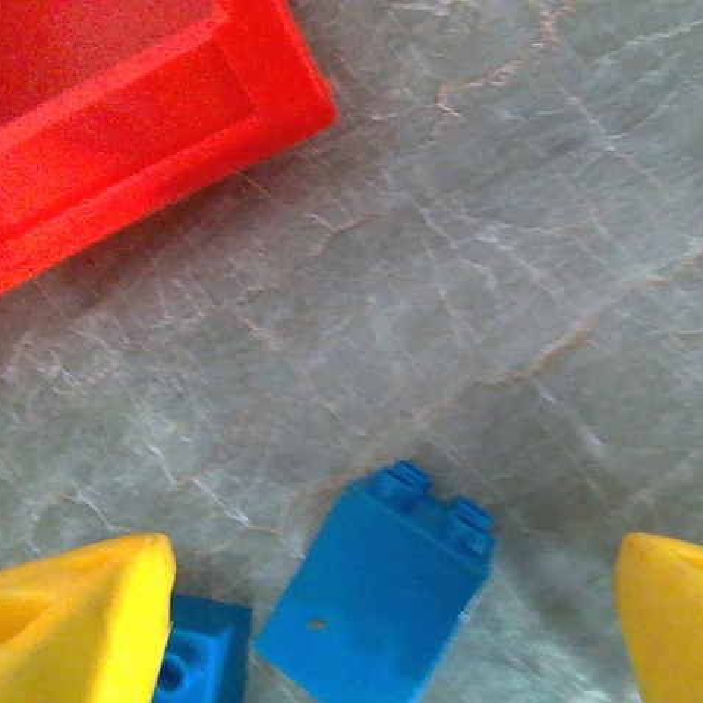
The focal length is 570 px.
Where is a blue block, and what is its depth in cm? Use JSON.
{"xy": [363, 623], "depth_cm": 10.7}
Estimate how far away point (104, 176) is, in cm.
12.4
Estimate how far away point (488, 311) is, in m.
0.139
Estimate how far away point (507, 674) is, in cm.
13.1
